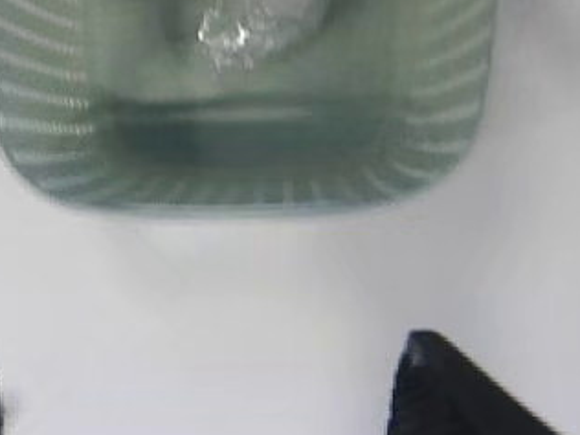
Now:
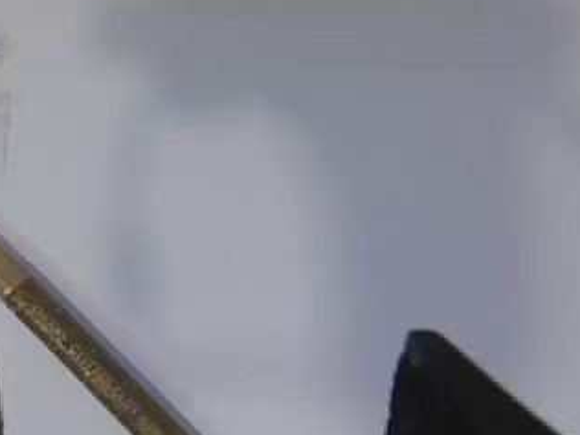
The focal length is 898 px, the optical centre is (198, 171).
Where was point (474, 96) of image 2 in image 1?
out of view
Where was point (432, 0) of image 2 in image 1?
hidden
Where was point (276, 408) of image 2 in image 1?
out of view
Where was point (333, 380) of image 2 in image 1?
out of view
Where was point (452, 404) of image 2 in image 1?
on the gripper
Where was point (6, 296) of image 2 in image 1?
out of view
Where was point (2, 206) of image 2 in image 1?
out of view
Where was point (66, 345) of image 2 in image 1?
out of view
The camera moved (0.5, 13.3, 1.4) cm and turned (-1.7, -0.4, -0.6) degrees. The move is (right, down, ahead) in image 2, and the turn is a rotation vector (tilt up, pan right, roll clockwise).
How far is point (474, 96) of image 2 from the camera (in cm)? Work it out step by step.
Same point in image 1: out of view, so can't triangulate
Depth by eye ≈ 32.8 cm
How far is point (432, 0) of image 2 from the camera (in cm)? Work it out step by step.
Same point in image 1: hidden, so can't triangulate
Depth by eye ≈ 33.1 cm
